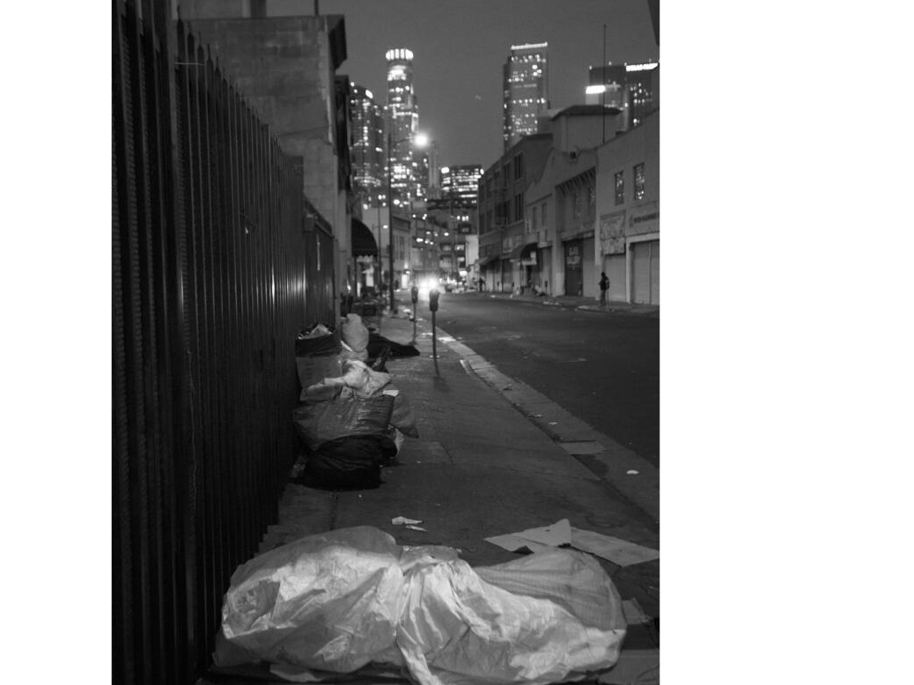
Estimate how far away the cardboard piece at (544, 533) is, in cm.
483.2
